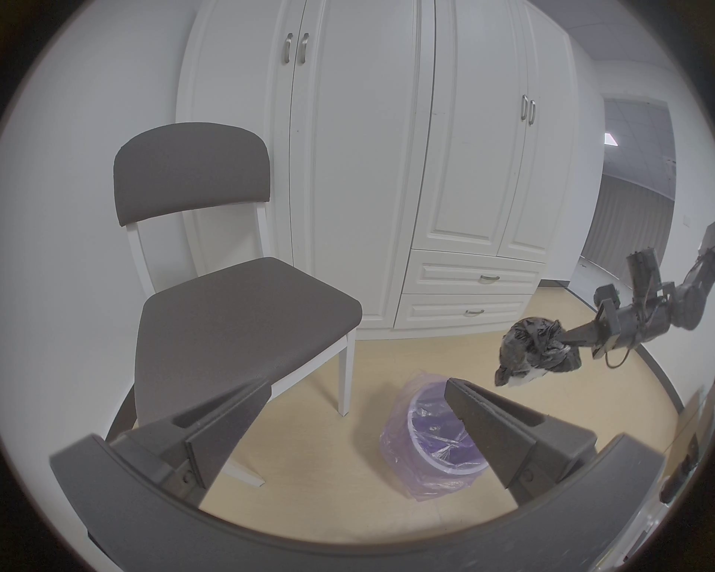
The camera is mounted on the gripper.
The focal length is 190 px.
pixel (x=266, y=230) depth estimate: 0.522 m
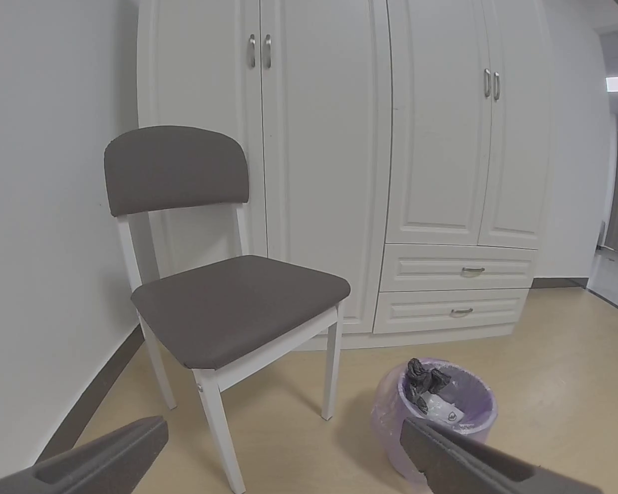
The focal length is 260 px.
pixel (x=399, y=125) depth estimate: 0.797 m
